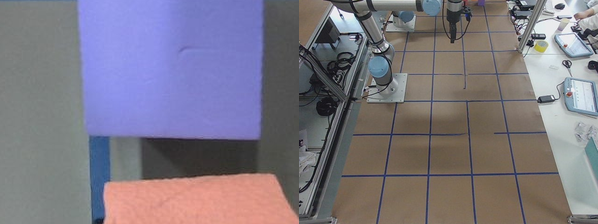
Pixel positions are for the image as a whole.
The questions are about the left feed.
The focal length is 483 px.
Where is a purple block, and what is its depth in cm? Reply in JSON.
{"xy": [172, 48], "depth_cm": 16.0}
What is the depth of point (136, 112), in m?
0.165
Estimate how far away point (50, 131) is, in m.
0.236
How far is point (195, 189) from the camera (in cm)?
14.9
